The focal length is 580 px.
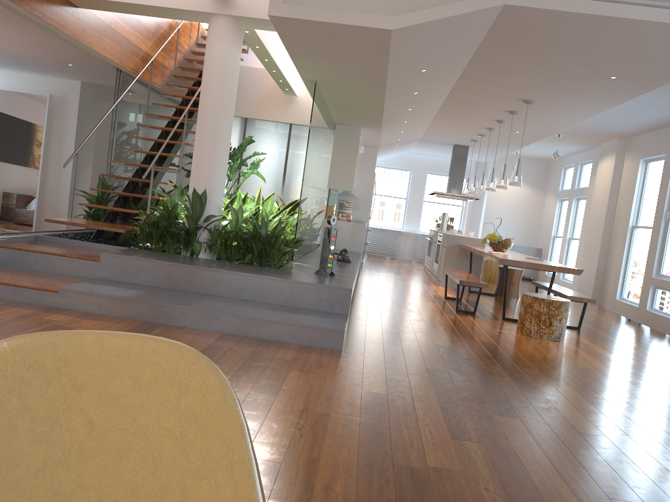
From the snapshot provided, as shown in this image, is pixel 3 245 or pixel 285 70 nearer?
pixel 3 245

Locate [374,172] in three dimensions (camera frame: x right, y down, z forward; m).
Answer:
(0.77, -1.53, 11.36)

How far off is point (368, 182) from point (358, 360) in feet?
25.5

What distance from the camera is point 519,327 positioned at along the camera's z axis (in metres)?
5.81

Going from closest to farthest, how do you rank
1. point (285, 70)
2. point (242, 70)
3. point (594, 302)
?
point (594, 302), point (285, 70), point (242, 70)

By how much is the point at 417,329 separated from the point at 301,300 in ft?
3.97

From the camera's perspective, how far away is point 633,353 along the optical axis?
5.55m

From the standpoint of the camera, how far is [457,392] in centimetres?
347

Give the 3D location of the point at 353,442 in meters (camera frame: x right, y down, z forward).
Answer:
(0.08, 0.83, 2.50)

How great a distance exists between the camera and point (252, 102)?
9.51 meters

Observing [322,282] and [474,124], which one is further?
[474,124]

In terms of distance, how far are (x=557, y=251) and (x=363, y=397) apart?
1003 cm

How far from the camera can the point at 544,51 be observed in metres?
4.85

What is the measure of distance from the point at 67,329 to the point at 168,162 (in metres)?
3.57

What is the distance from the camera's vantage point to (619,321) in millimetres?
7870

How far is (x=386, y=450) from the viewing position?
247cm

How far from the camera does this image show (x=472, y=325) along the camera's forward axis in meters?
5.88

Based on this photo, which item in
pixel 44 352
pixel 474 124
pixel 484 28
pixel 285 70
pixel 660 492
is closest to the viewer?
pixel 44 352

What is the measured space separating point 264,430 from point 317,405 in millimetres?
456

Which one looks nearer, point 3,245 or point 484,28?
point 484,28

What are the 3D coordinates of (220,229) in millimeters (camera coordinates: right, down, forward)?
(-1046, -195, 5317)

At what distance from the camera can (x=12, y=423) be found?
83 centimetres

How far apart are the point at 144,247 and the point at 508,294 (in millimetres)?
5558
